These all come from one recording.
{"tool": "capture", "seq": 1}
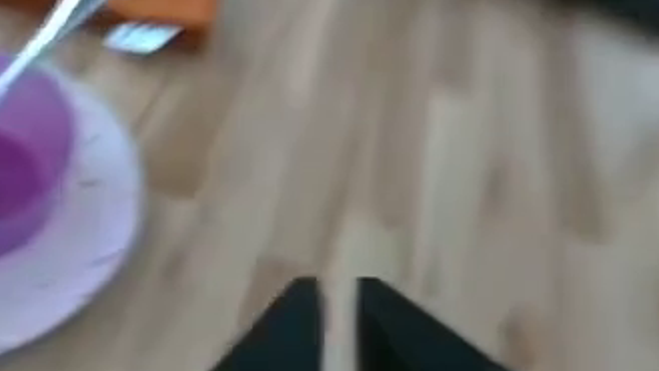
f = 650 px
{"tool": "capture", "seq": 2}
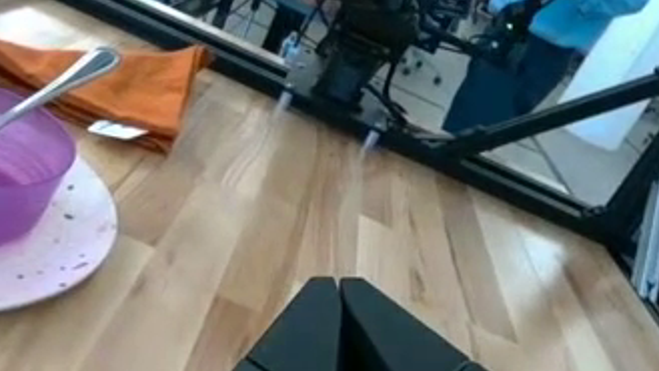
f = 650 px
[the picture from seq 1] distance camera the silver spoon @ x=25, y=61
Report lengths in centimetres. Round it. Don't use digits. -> Thirty-three centimetres
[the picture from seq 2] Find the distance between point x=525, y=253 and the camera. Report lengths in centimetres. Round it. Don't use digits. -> Sixty-four centimetres
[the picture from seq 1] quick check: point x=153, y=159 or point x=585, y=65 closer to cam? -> Point x=153, y=159
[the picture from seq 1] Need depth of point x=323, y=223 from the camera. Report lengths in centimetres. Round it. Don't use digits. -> Thirty-seven centimetres
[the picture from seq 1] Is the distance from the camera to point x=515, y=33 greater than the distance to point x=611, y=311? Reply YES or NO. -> YES
